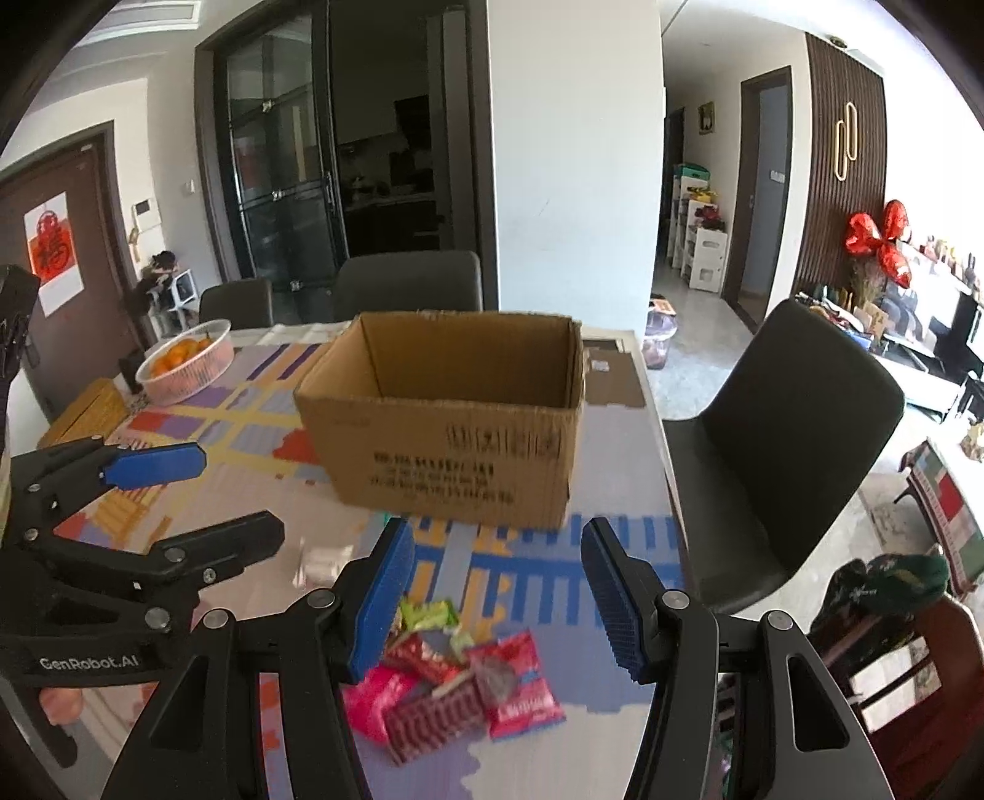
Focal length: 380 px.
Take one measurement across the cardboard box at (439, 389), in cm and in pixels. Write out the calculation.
Actual size ≈ 20.0 cm
Opposite edges: (431, 515), (444, 313)
Apparent size = √((444 − 431)² + (515 − 313)²) = 202 px
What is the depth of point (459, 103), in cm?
107.4
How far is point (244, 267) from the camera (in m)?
1.634
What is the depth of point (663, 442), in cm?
43.3
